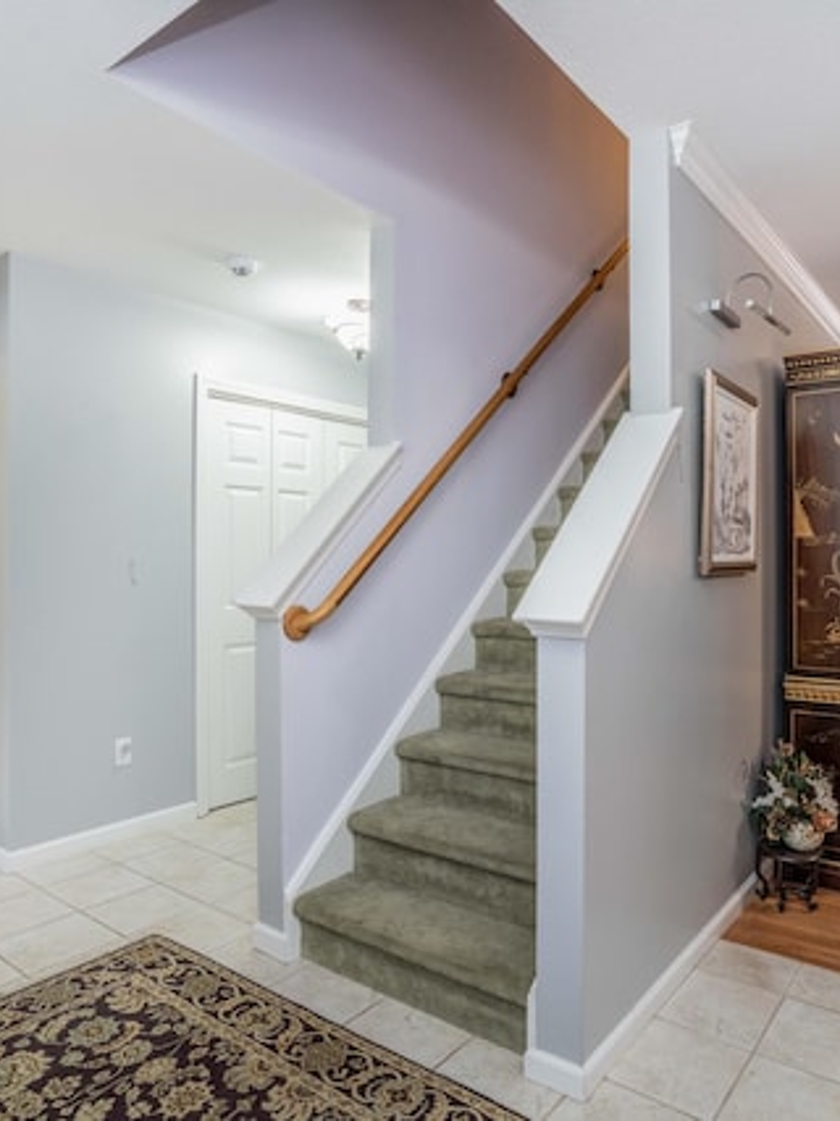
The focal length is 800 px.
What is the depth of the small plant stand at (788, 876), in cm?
293.6
